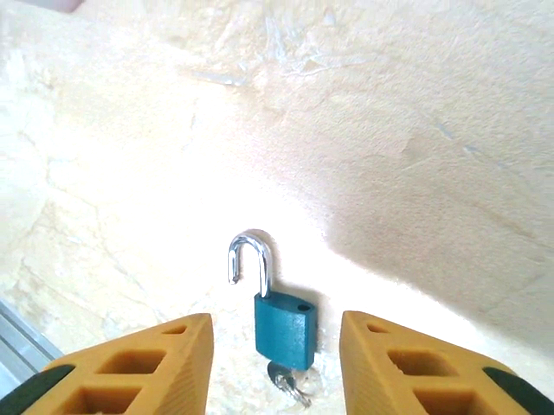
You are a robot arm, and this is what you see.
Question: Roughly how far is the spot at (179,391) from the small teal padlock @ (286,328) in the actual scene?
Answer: 6.5 cm

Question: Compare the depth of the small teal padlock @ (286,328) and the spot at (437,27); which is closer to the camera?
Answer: the spot at (437,27)

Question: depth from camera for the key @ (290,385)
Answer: 14.4 cm

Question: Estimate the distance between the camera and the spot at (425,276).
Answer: 10.8 cm

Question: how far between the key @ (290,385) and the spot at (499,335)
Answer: 8.3 cm

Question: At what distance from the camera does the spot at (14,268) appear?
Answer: 25.1 cm

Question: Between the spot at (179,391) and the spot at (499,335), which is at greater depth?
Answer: the spot at (499,335)

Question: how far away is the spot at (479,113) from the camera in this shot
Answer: 9.2 cm

